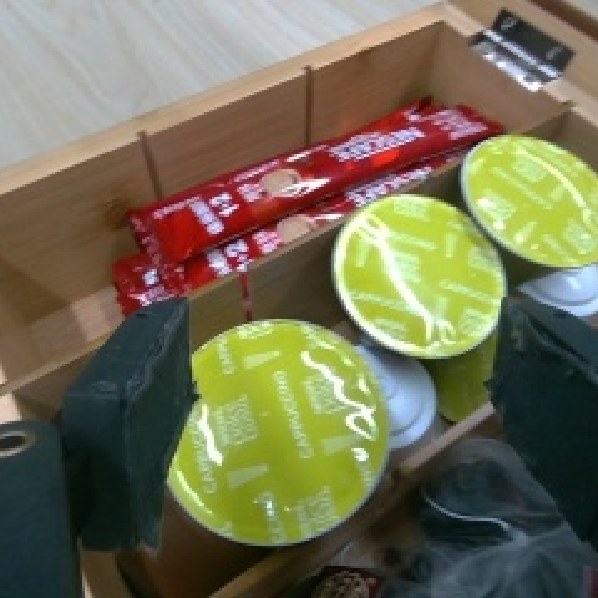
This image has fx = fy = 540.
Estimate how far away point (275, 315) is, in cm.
18.0
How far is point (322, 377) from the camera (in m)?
0.129
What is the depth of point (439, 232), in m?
0.166
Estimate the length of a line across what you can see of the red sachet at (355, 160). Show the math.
True span ≈ 14.8 cm
Edges: (140, 242), (476, 115)
Span in pixels = √((476 − 140)² + (242 − 115)²) = 359 px
